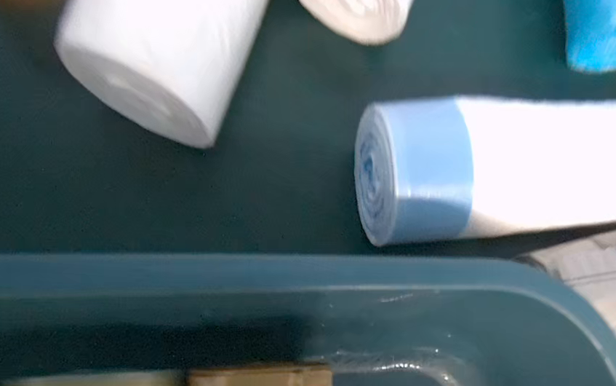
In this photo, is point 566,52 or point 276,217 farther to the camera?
point 566,52

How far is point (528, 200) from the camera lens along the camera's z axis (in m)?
0.163

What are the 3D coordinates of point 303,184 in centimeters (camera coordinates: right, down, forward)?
(0.0, -0.2, 19.0)

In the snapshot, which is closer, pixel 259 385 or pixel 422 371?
pixel 259 385

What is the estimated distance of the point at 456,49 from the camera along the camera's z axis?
0.212 m

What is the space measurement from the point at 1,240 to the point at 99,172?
0.035 metres

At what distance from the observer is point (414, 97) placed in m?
0.204

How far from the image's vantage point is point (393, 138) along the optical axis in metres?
0.157

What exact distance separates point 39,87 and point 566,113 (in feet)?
0.582

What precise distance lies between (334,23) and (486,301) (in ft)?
0.384

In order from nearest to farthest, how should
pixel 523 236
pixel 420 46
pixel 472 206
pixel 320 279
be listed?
pixel 320 279
pixel 472 206
pixel 523 236
pixel 420 46

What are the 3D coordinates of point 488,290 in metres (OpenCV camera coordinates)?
(0.046, 0.023, 0.116)

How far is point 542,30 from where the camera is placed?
220 millimetres

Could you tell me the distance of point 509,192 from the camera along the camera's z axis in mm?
161

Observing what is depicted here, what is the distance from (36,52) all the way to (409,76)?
0.128 m

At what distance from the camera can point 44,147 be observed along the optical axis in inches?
7.14

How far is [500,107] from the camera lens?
169 millimetres

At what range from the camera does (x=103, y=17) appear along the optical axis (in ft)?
0.501

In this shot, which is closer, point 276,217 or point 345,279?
point 345,279

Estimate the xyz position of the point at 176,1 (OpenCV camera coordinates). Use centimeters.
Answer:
(-3.4, -4.7, 15.9)

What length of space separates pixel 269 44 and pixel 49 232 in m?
0.096

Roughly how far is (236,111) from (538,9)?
0.457ft

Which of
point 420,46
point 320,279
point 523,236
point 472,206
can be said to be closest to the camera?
point 320,279
